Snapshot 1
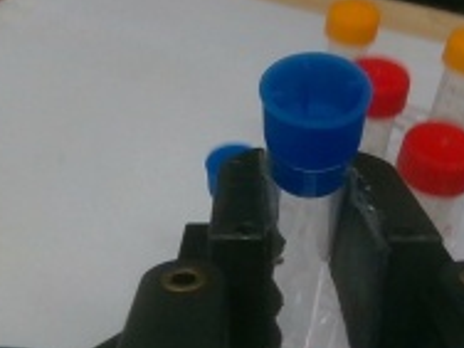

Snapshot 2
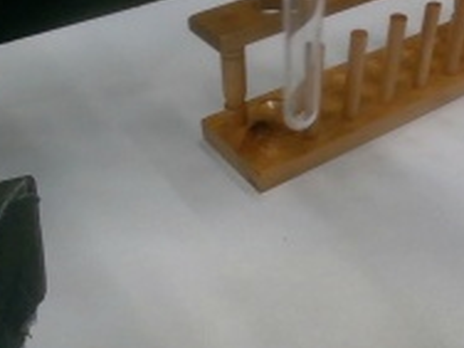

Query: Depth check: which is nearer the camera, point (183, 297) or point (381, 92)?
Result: point (183, 297)
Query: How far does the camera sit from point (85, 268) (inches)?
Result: 10.7
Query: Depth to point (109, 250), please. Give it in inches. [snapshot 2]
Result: 11.0
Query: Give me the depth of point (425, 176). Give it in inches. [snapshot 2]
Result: 12.1
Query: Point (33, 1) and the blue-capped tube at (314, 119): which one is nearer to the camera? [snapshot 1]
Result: blue-capped tube at (314, 119)
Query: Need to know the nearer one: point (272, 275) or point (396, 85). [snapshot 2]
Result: point (272, 275)
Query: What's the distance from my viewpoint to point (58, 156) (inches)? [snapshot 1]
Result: 12.7
